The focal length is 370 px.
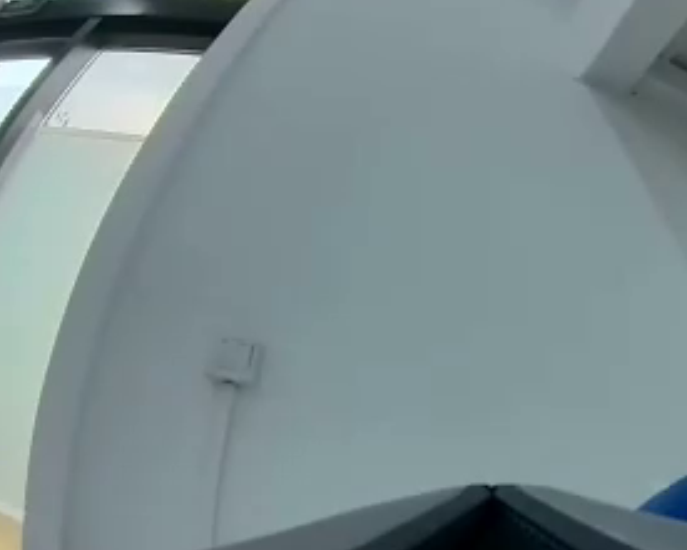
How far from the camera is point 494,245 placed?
774 millimetres

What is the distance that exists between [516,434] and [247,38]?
121.5 centimetres

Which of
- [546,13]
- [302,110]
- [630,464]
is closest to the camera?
[630,464]

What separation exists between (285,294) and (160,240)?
0.942ft

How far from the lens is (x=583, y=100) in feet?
3.266

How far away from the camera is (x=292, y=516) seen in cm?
58.4

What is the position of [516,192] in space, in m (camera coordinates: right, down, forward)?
(0.406, -0.207, 0.832)

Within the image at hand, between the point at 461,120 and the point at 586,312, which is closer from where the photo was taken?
the point at 586,312

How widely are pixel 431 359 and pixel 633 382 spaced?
46.8 cm

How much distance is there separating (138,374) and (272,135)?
1.884 ft

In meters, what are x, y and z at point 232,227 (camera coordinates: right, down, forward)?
(-0.226, -0.095, 0.799)

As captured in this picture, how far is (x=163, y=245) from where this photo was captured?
0.784 meters

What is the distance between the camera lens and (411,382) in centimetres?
66.4

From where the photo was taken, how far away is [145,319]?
72.4 cm

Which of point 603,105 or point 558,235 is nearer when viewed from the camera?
point 558,235

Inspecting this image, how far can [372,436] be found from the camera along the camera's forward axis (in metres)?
0.629

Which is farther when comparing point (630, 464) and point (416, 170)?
point (416, 170)

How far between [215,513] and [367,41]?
1210 mm

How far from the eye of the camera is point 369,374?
26.53 inches

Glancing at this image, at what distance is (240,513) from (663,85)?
1.724 m

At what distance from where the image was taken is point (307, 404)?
657 millimetres

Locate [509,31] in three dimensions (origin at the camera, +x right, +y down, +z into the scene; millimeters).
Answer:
(525, -895, 1130)

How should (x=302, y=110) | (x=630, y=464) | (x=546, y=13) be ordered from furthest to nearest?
(x=546, y=13) > (x=302, y=110) > (x=630, y=464)
